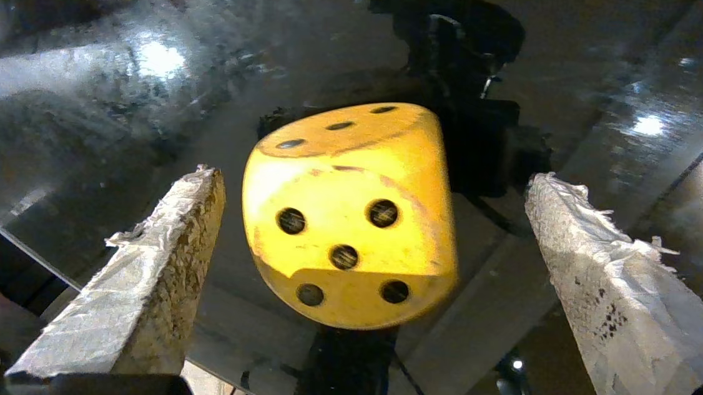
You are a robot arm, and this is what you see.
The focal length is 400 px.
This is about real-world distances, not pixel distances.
- direct distance the spot at [657, 66]–the spot at [290, 60]: 4.1 inches
- front-most of the spot at [657, 66], the spot at [271, 343]: the spot at [657, 66]
- viewer distance to the spot at [569, 108]: 4.8 inches
- the spot at [33, 53] depth estimate: 5.4 inches
- Euclidean the spot at [534, 125]–the spot at [271, 343]: 5.4 inches
